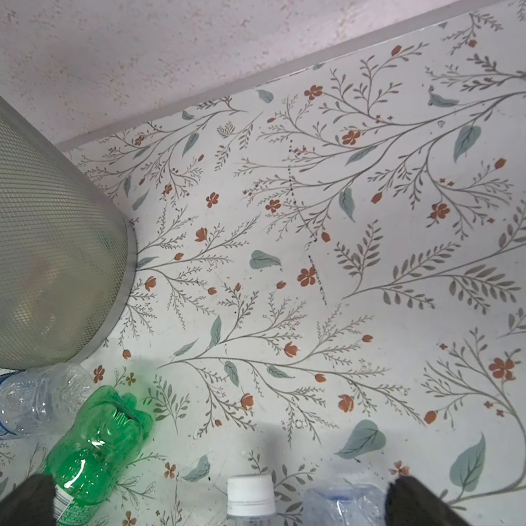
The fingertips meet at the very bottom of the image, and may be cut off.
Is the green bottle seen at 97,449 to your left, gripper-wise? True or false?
true

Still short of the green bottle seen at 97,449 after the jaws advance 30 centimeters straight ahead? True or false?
false

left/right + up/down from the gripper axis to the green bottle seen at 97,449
10.6 centimeters left / 14.6 centimeters down

